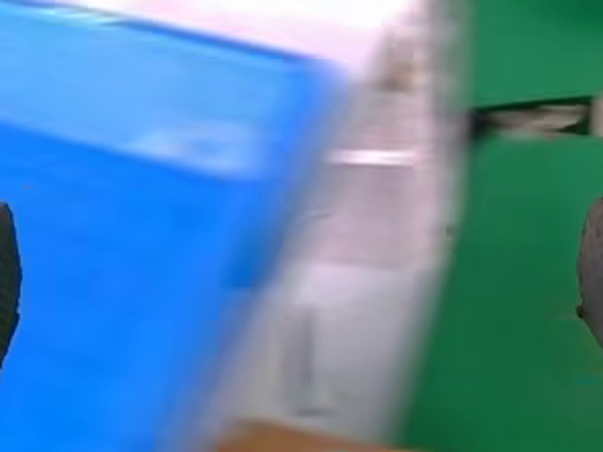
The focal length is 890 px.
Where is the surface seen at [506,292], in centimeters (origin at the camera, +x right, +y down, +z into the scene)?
(15.9, 5.1, 71.5)

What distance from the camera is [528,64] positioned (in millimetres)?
1404

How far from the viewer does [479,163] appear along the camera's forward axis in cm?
84.7

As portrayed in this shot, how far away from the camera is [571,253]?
744mm

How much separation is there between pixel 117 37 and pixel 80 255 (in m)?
0.10

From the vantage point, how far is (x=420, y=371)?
2.175 feet

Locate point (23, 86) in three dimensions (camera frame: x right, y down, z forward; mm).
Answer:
(-138, -69, 427)

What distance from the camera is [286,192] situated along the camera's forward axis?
12.82 inches

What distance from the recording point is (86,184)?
1.342ft

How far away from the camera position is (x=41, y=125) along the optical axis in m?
0.44

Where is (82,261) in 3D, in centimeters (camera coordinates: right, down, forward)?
(-9.3, 1.5, 36.9)

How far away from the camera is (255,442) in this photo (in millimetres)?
533

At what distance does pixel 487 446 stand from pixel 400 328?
124mm

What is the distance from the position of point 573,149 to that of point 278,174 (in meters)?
0.59

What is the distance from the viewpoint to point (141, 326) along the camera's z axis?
340mm

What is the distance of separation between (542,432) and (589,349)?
0.09 metres
